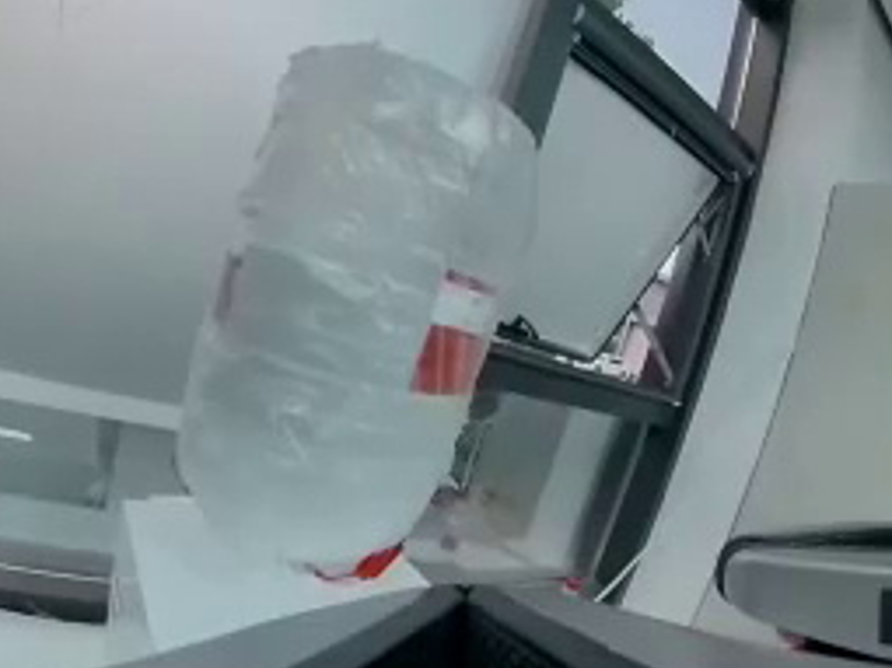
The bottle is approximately 23.4 centimetres in width.
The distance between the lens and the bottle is 38.9 centimetres.
